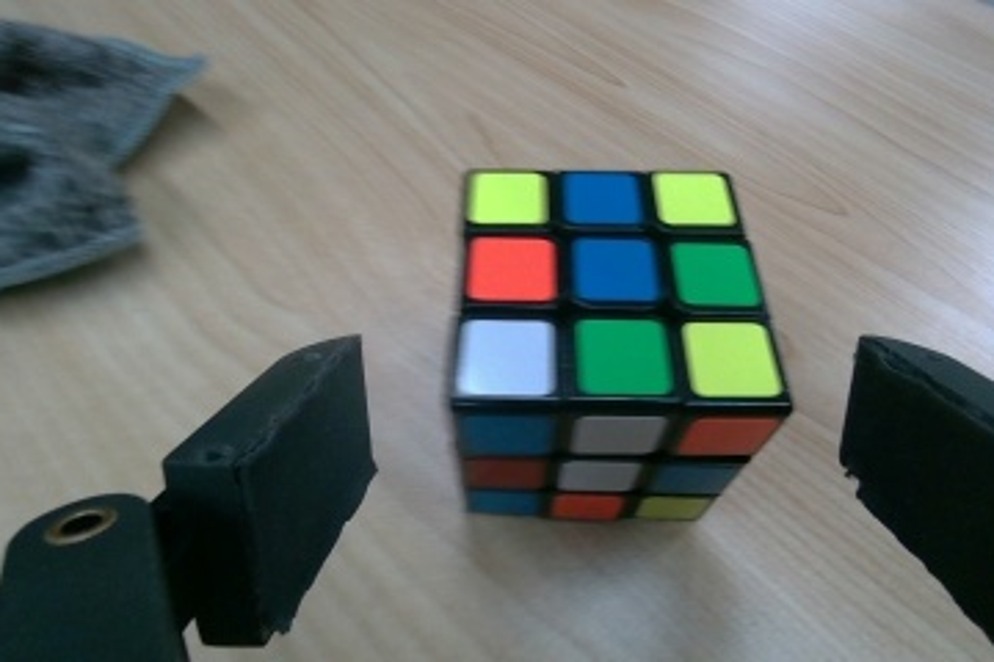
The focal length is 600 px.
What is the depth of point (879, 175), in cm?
21.5
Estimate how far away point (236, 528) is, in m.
0.064
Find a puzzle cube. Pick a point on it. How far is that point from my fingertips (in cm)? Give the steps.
Where the fingertips would meet: pixel (603, 365), depth: about 11.2 cm
Puzzle cube: pixel (608, 324), depth: about 9.3 cm
Forward = object depth - fingertip depth = 9.3 - 11.2 = -1.9 cm
Right of the fingertips: about -0.1 cm
Down from the fingertips: about -0.8 cm
Straight-line distance = sqrt(forward^2 + right^2 + down^2) = sqrt((-1.9)^2 + (-0.1)^2 + (-0.8)^2) = 2.1 cm
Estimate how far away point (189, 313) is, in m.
0.167
